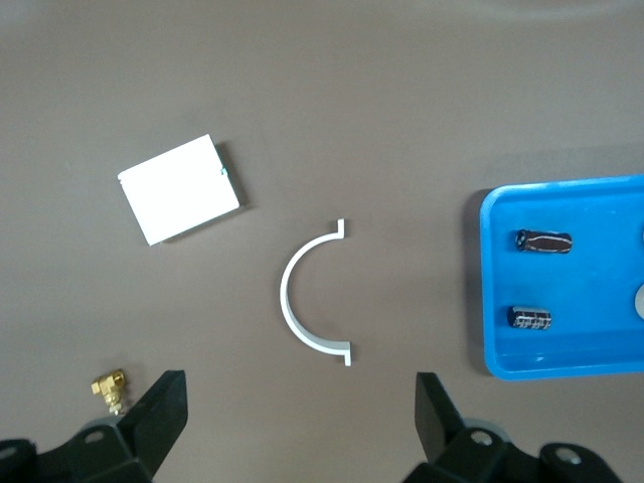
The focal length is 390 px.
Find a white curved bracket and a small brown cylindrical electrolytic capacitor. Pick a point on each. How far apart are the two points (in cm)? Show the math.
White curved bracket: pixel (336, 347), depth ≈ 53.5 cm
Small brown cylindrical electrolytic capacitor: pixel (546, 242), depth ≈ 50.9 cm
Offset across the image ≈ 31.1 cm
Depth offset = 53.5 - 50.9 = 2.6 cm
Distance = √(offset across the image² + depth offset²) = √(31.1² + 2.6²) = 31.2 cm
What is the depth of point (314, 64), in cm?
51.6
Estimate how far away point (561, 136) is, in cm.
52.3
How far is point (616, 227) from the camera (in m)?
0.53
